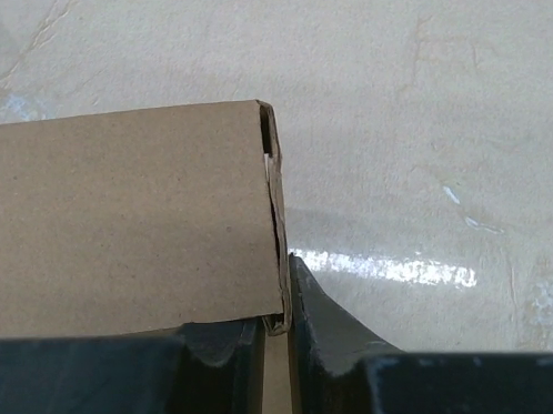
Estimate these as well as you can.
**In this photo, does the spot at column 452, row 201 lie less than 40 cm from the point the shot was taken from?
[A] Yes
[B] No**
[A] Yes

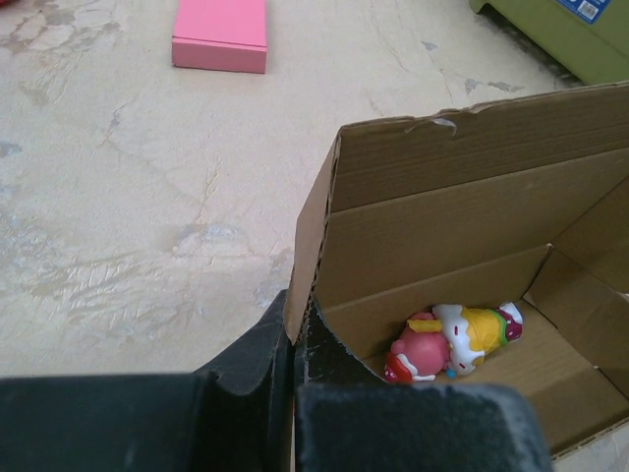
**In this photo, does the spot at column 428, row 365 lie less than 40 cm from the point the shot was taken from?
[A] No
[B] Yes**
[B] Yes

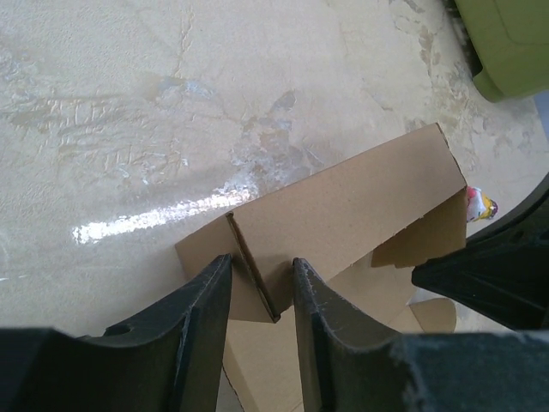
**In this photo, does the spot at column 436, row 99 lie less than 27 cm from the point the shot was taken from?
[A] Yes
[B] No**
[B] No

